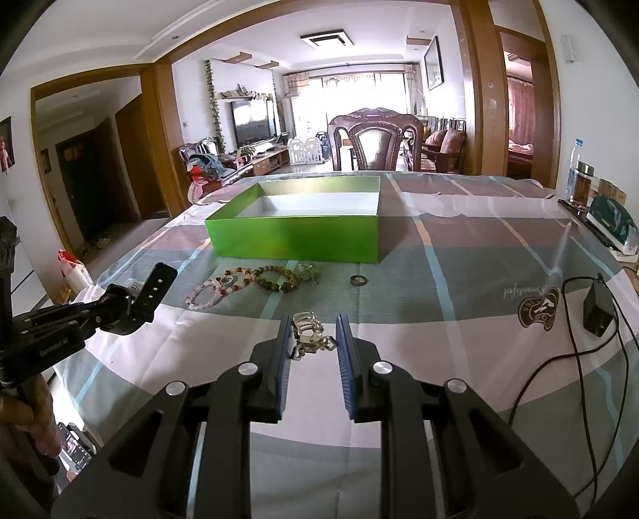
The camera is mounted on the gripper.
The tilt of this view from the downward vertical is 57°.
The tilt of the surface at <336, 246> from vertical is 0°.
